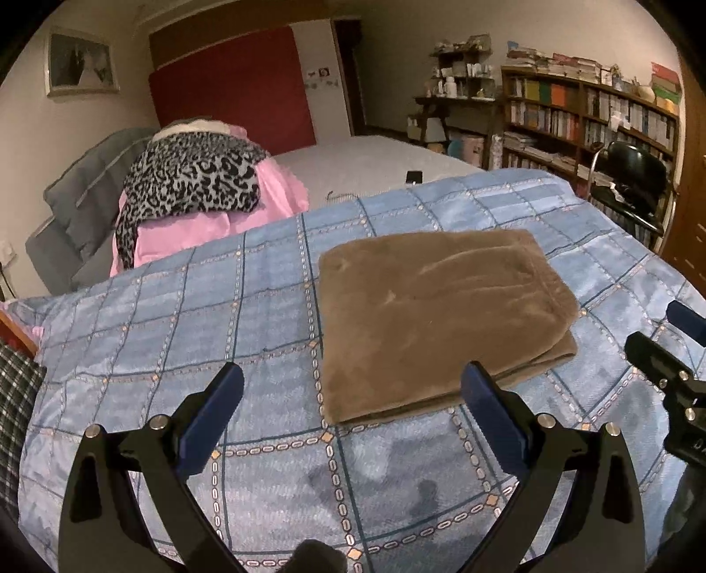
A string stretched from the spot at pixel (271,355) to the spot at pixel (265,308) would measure 9.6 cm.
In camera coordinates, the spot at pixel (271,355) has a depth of 33.7 cm.
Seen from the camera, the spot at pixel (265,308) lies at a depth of 40.9 cm.
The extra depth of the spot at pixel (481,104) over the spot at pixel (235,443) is 170.4 cm.
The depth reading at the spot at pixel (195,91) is 210.9 cm.
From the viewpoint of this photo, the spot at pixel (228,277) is 46.9 cm away.
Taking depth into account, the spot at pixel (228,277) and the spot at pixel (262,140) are 294.3 cm apart.
